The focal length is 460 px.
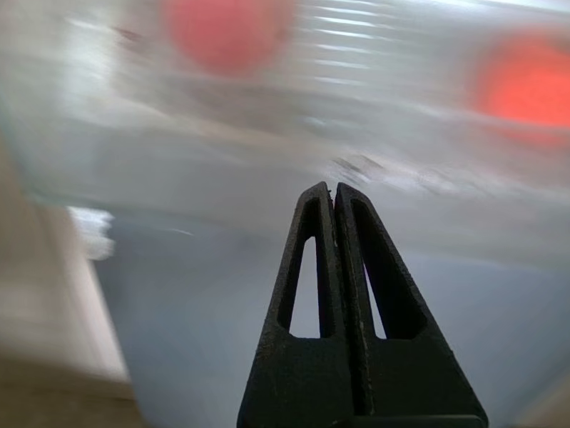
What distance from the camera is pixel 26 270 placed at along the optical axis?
2.313ft

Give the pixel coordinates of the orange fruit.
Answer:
(547, 86)

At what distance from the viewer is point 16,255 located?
67.8 cm

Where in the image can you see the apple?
(225, 14)

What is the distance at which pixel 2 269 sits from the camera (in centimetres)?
70.5

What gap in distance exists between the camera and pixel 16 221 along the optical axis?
0.623 metres
